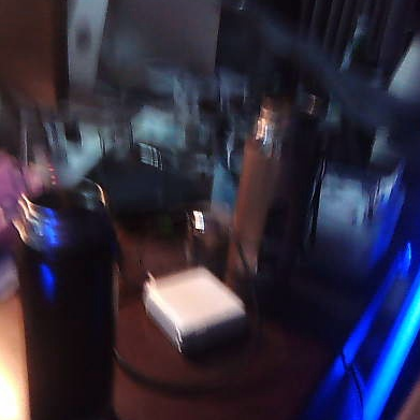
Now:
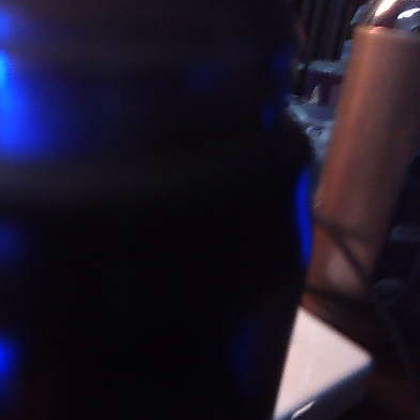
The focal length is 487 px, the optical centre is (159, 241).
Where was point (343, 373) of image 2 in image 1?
[225, 317]
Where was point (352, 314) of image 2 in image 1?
[247, 290]
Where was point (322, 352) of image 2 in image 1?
[218, 307]
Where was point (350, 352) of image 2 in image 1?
[233, 308]
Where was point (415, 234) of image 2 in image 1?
[275, 249]
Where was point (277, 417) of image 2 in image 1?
[184, 333]
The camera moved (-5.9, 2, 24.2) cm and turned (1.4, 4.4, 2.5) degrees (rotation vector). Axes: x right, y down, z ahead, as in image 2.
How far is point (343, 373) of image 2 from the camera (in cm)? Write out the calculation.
Same point in image 1: (225, 317)
Lens distortion: small
Without the rotation = (225, 317) rotated by (-1.4, -4.4, -2.5) degrees = (191, 326)
Disparity in x = 191 − 343 = -152 px
Pixels from centre = 191 − 159 = 32 px
Depth = (focal length × move right − pixels from centre × move ahead) / disparity = (487 × (-5.9) − 32 × 24.2) / (-152) = (-2873.3 − 774.4) / (-152) = -3647.7 / (-152) = 24.0 cm
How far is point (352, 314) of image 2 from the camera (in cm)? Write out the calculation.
Same point in image 1: (247, 290)
Lens distortion: small
Without the rotation = (247, 290) rotated by (-1.4, -4.4, -2.5) degrees = (211, 298)
Disparity in x = 211 − 352 = -141 px
Pixels from centre = 211 − 159 = 52 px
Depth = (focal length × move right − pixels from centre × move ahead) / disparity = (487 × (-5.9) − 52 × 24.2) / (-141) = (-2873.3 − 1258.4) / (-141) = -4131.7 / (-141) = 29.3 cm
